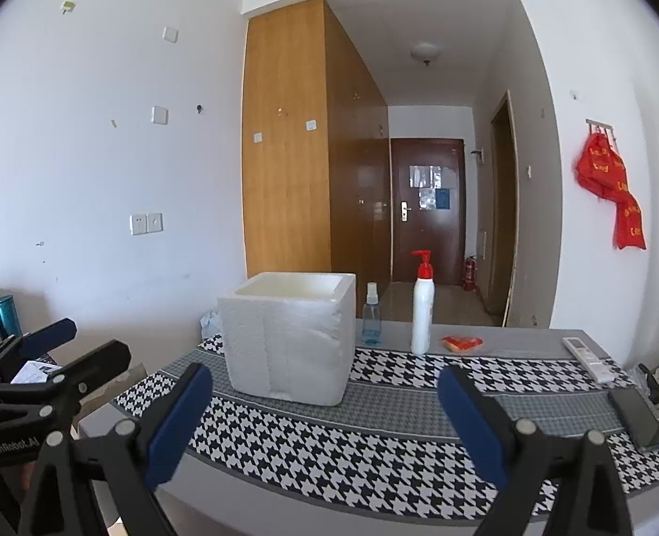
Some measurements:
For the bottle at (422, 313) and the surface at (170, 261), whose distance to the camera is larger?
A. the surface at (170, 261)
B. the bottle at (422, 313)
Answer:
A. the surface at (170, 261)
State how much farther from the camera the surface at (374, 39) is than the orange packet at (462, 342).
A. 118.4 in
B. 254.1 in
C. 55.2 in
Answer:
C. 55.2 in
Is the surface at (150, 245) out past 25 in from the camera?
A. No
B. Yes
Answer:
B. Yes
More than 20 in between the camera and the surface at (569, 313)?
A. No
B. Yes
Answer:
B. Yes
Along the viewing direction, how far away is the surface at (496, 506)?
A. 1.6 in
B. 0.9 in
C. 5.4 in
D. 3.0 in
Answer:
A. 1.6 in
Find the distance between the surface at (436, 321) and the camera.
A. 485.3 in
B. 223.6 in
C. 103.0 in
Answer:
C. 103.0 in
depth from camera for the surface at (300, 417)
A. 23.3 in
B. 14.4 in
C. 37.9 in
Answer:
B. 14.4 in
The surface at (496, 506) and the bottle at (422, 313): distance?
A. 19.4 in
B. 37.5 in
C. 72.4 in
Answer:
A. 19.4 in
